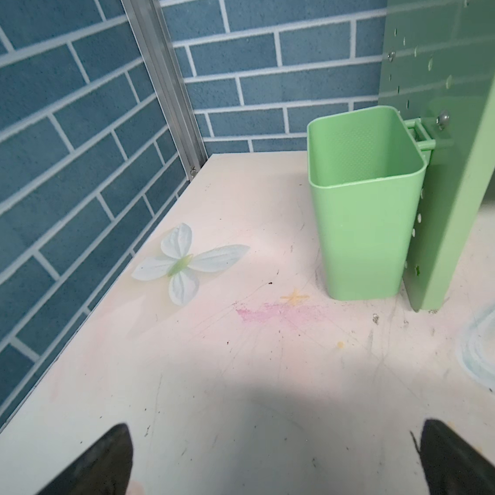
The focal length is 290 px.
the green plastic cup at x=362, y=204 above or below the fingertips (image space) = above
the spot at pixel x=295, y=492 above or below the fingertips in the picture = below
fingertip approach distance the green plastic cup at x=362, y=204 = 0.097 m
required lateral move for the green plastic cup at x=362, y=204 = right
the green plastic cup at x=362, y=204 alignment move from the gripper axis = 0.048 m right, then 0.039 m up
